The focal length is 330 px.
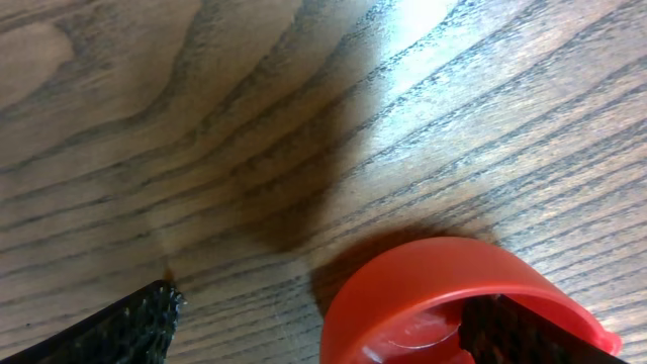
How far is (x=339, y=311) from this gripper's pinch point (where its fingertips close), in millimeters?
17

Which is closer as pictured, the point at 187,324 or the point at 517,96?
the point at 517,96

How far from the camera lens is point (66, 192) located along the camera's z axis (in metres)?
0.085

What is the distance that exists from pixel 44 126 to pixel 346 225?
79 millimetres

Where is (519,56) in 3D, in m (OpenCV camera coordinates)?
(0.045, -0.030, 0.076)

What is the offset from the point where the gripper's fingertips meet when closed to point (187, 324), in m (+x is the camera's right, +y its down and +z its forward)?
(-0.041, 0.009, 0.004)

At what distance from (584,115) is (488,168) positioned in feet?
0.086

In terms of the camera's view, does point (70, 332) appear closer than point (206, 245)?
Yes

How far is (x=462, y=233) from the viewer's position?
91 mm

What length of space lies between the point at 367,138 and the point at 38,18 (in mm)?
78

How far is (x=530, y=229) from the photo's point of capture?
91mm

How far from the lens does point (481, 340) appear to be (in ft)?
0.280

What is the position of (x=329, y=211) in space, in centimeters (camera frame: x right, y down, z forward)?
(0.1, 0.8, 8.8)

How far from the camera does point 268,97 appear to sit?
7.8cm

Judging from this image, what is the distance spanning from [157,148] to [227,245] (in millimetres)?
31

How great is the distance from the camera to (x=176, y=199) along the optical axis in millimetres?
86

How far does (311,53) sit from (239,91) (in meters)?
0.019

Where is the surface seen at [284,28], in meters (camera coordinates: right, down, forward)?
(-0.009, -0.035, 0.073)

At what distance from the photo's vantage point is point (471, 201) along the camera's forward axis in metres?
0.088

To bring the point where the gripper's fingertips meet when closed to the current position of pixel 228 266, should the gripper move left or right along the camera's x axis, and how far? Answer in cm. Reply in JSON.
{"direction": "left", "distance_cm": 2.6}

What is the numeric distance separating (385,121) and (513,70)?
3.2 cm

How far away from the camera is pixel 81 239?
8.9 cm

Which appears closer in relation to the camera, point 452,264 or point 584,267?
point 452,264

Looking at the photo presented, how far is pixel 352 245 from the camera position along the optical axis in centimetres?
9.2
